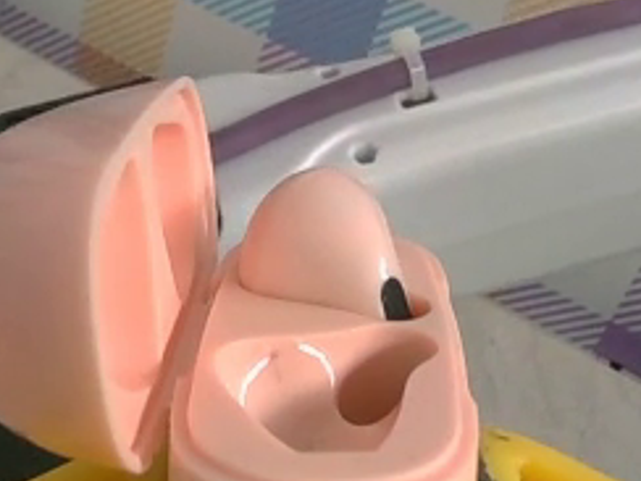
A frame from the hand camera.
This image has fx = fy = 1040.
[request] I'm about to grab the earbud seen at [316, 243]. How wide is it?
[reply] Probably around 1.3 centimeters.
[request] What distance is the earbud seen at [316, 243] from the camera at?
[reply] Approximately 8.7 centimeters.
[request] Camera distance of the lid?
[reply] The lid sits about 7.3 centimeters away.
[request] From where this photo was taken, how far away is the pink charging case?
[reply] The pink charging case sits about 7.7 centimeters away.
